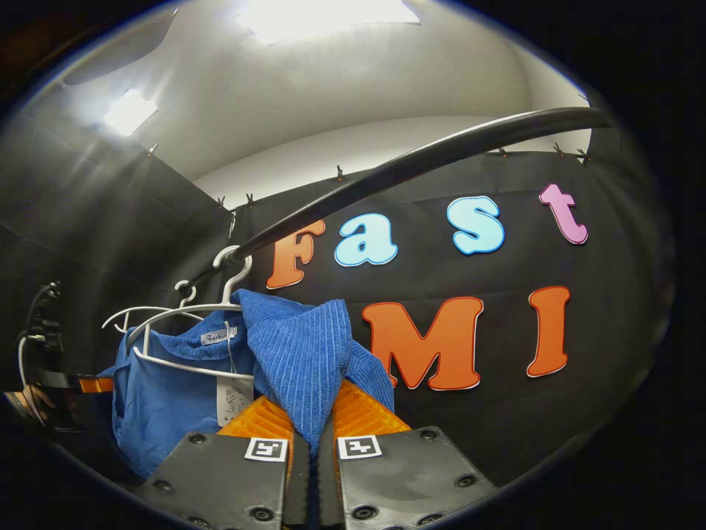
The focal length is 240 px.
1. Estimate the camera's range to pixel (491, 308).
0.539 m
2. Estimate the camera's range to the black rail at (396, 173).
0.142 m
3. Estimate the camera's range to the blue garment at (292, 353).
0.116 m
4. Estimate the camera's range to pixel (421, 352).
0.559 m
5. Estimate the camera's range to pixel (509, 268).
0.563 m
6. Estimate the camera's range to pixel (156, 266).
0.684 m
